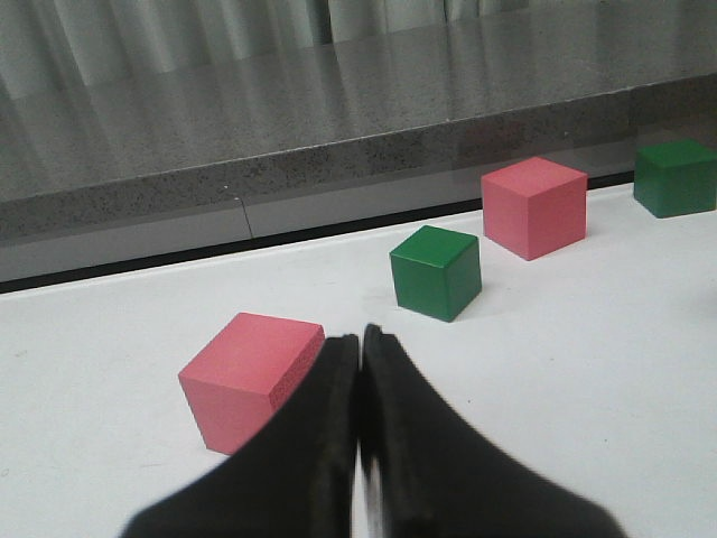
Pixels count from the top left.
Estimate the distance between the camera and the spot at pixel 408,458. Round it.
Its depth is about 7 cm.

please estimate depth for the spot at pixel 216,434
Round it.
Somewhere near 32 cm.

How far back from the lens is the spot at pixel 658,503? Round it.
26 cm from the camera.

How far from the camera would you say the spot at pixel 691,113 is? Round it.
It's roughly 51 cm from the lens.

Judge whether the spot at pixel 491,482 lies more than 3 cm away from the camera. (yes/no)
yes

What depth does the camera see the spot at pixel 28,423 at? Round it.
The camera is 38 cm from the spot at pixel 28,423.

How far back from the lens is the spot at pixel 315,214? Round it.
Approximately 55 cm.

